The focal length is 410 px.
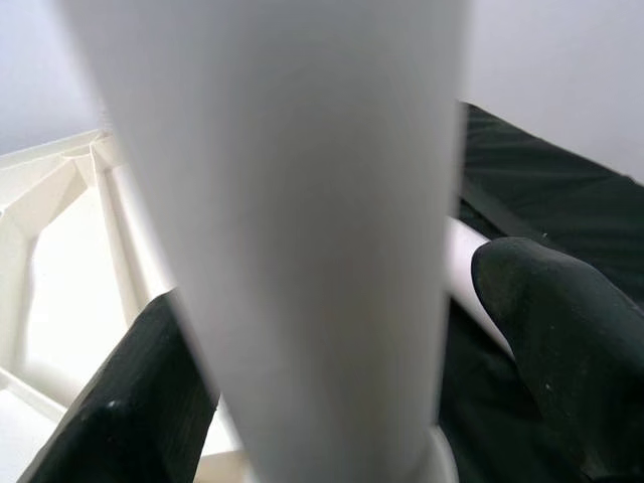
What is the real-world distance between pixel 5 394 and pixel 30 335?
1.59 inches

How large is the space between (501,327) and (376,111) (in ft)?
0.166

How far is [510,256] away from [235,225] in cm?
5.8

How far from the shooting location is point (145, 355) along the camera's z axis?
62mm

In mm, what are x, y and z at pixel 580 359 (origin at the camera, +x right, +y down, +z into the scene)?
(39, 19, 61)

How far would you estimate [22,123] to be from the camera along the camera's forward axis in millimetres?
440

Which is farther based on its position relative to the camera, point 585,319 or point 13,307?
point 13,307

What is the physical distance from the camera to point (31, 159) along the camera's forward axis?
0.399m

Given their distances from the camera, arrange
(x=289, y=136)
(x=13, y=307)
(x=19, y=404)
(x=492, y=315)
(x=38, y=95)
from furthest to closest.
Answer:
1. (x=38, y=95)
2. (x=13, y=307)
3. (x=19, y=404)
4. (x=492, y=315)
5. (x=289, y=136)

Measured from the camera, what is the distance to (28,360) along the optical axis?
17.5cm

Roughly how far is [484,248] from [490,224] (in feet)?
0.557

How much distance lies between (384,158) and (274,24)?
0.025m

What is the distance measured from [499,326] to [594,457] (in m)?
0.027

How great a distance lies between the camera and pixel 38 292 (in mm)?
220

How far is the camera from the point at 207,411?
68 mm

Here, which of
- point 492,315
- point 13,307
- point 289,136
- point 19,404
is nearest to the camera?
point 289,136

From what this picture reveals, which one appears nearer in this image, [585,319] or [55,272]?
[585,319]

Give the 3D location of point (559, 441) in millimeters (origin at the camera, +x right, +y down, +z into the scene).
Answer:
(41, 35, 69)

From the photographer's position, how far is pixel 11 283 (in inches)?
8.96

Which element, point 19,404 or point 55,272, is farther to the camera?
point 55,272

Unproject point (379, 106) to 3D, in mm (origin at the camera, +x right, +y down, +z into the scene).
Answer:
(10, -22, 70)

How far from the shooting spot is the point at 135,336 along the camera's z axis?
66 mm

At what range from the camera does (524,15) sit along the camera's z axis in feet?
1.498
